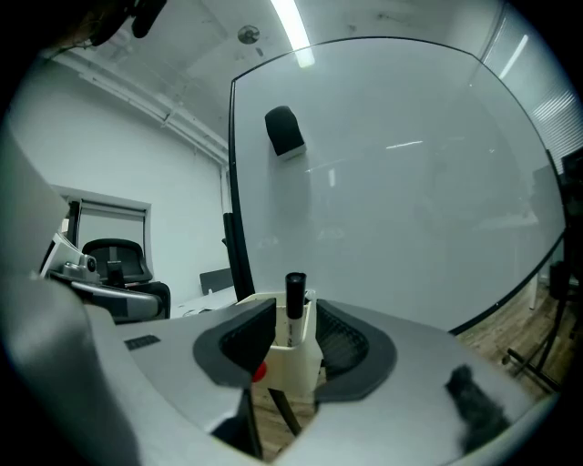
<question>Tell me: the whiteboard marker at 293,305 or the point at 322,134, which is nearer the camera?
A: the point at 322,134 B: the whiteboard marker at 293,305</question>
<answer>B</answer>
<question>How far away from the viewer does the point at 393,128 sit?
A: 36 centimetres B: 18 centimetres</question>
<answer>B</answer>
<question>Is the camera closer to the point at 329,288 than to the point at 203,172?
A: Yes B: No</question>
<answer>A</answer>
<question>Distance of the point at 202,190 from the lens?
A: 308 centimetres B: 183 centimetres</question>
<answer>B</answer>
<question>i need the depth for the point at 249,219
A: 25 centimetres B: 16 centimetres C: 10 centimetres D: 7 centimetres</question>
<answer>A</answer>
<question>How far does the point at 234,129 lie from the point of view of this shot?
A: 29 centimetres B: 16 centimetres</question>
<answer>A</answer>
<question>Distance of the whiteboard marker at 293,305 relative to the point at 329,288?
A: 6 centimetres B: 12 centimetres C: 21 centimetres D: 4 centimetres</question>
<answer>B</answer>
